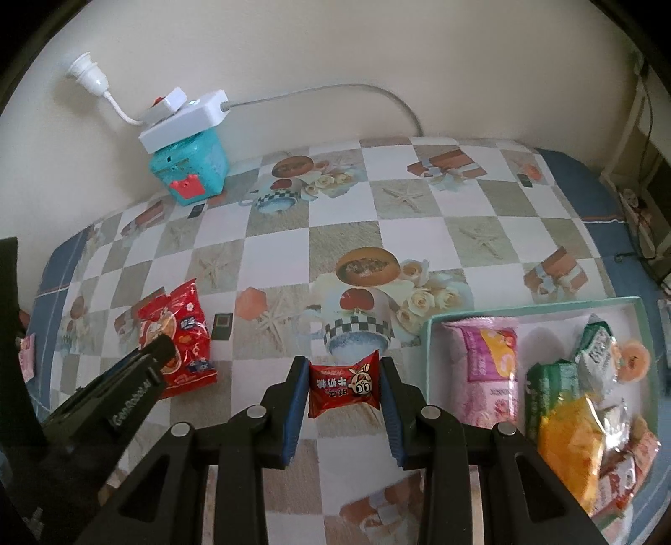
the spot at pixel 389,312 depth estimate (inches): 7.7
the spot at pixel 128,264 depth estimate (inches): 10.1
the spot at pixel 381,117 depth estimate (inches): 11.0
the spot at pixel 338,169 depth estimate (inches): 10.9
